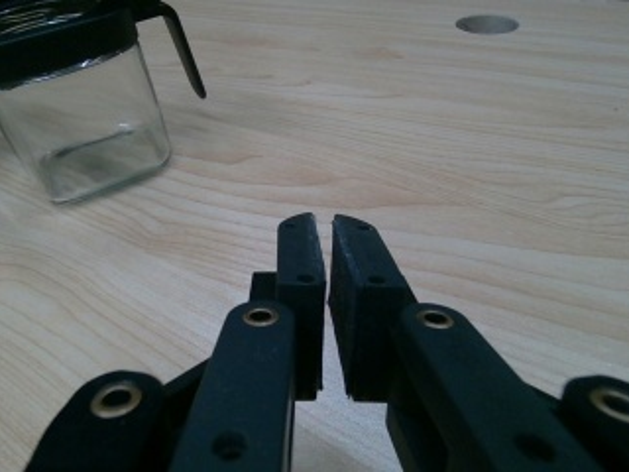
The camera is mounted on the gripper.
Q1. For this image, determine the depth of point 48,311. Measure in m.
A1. Approximately 0.166m

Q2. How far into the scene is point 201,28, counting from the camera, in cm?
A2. Approximately 40.6cm

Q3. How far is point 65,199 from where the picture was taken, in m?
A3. Approximately 0.214m

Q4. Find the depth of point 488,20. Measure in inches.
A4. Approximately 14.8in

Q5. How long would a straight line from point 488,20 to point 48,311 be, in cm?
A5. Approximately 39.7cm

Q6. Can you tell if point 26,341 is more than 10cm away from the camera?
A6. Yes

